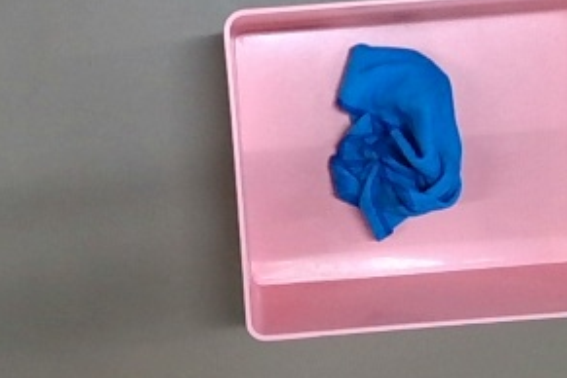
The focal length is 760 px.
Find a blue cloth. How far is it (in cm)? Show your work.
Pixel: (394, 166)
Edge pixels: (395, 49), (395, 226)
Apparent size = 226 - 49 = 177 px
Physical size ≈ 14.3 cm
Depth = focal length · physical size / apparent size = 760 · 14.3 / 177 = 61.4 cm
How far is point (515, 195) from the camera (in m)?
0.632
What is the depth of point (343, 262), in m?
0.645
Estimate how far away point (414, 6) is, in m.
0.576
